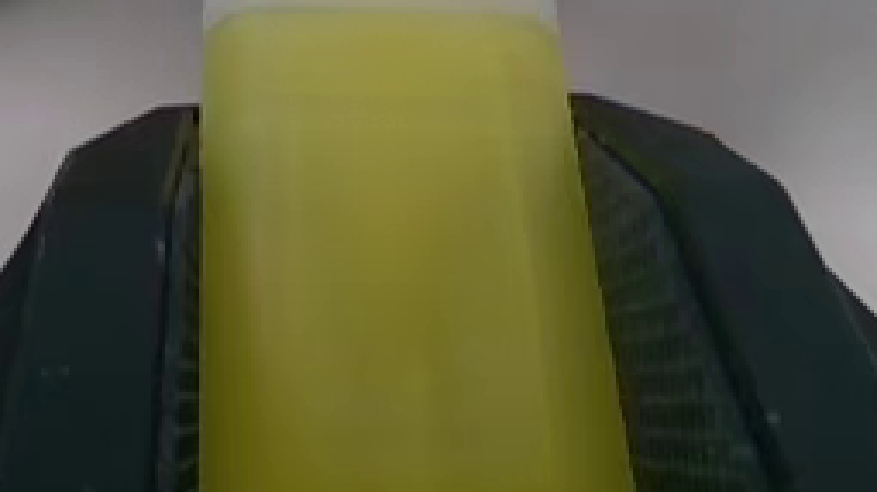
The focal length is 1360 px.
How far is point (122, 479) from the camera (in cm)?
6.2
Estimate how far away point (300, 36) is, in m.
0.091
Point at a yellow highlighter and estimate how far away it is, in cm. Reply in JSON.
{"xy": [410, 404], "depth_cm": 7.8}
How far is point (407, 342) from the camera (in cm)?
8.0
